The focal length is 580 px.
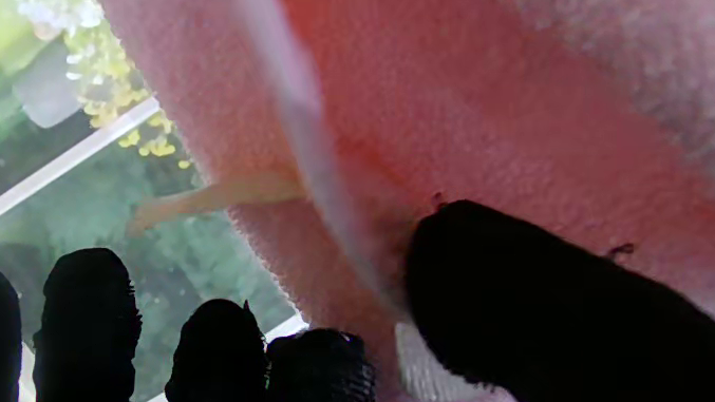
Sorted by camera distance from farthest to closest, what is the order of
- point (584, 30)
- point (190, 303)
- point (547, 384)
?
point (190, 303), point (584, 30), point (547, 384)

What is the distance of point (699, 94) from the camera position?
90 millimetres

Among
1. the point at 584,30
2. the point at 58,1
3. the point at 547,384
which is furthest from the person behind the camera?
the point at 58,1

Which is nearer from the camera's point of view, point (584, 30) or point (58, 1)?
point (584, 30)

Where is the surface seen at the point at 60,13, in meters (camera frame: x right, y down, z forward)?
(-0.223, -0.144, 0.416)

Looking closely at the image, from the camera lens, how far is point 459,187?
105 millimetres

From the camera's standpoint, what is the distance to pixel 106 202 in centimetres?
44.1

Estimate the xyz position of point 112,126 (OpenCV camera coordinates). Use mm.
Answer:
(-192, -61, 435)

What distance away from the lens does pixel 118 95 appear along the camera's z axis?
1.426ft

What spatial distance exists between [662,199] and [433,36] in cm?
4.3

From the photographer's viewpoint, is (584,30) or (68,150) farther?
(68,150)

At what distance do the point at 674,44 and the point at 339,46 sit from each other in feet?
0.15

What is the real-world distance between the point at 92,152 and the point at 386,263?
15.56 inches

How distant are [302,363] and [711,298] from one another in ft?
0.21

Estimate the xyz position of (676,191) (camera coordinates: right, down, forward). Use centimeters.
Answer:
(4.6, -0.1, 10.0)

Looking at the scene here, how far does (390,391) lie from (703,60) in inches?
2.85

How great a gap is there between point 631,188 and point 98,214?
0.42 m

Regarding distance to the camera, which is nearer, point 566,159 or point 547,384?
point 547,384

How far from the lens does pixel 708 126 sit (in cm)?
9.2

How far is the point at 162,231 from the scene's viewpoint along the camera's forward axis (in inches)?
17.95

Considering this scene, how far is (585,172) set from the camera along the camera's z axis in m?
0.10

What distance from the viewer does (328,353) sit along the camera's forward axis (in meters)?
0.10

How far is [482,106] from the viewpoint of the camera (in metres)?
0.10
